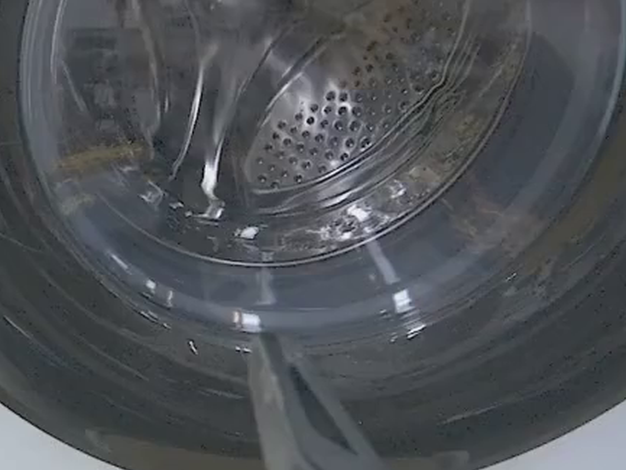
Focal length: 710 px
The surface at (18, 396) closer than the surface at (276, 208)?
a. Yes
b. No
a
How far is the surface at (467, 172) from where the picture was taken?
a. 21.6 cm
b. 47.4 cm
b
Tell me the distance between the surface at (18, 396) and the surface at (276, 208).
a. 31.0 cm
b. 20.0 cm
b
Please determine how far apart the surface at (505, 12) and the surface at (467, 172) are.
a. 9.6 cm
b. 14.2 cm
a
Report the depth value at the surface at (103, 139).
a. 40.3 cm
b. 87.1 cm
a
